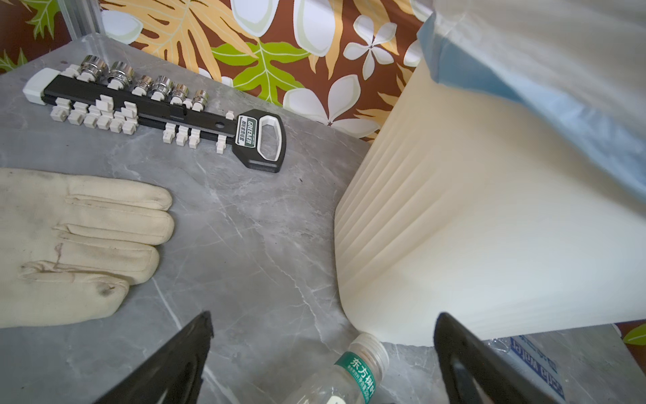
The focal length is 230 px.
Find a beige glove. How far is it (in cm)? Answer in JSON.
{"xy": [79, 225], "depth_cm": 21.3}
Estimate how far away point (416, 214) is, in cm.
16.7
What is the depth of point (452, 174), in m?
0.140
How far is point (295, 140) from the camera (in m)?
0.435
